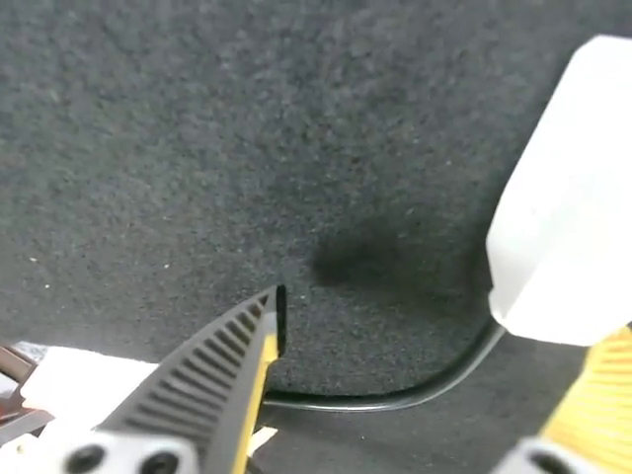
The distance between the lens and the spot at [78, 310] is 17 centimetres.
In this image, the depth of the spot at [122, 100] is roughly 10 centimetres.
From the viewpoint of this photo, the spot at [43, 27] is 9 centimetres away.
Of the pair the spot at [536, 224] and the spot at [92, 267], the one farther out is the spot at [92, 267].
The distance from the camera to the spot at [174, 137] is 11 centimetres.
